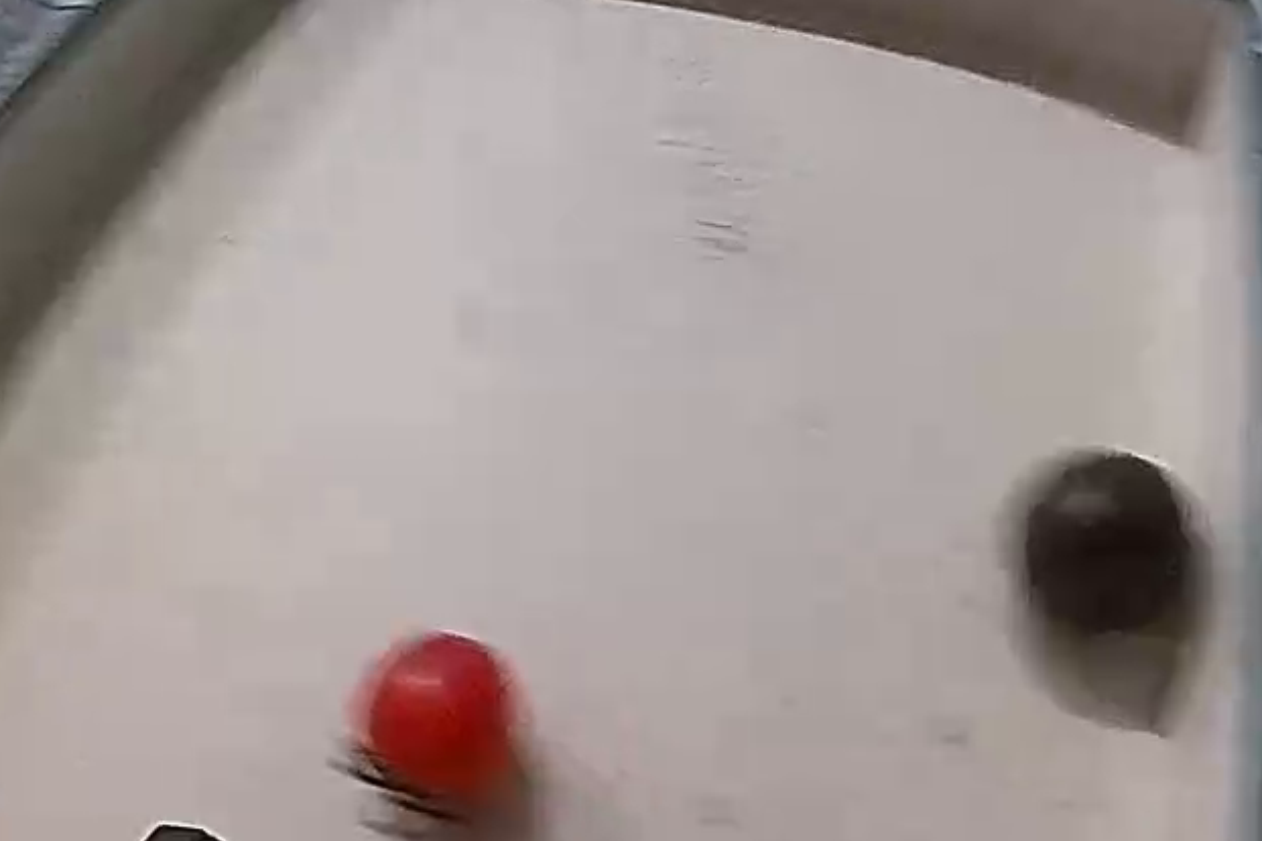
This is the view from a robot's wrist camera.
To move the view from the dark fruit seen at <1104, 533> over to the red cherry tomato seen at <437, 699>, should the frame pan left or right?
left
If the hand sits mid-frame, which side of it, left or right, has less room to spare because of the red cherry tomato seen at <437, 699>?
left
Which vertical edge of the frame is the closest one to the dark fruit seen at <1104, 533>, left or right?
right
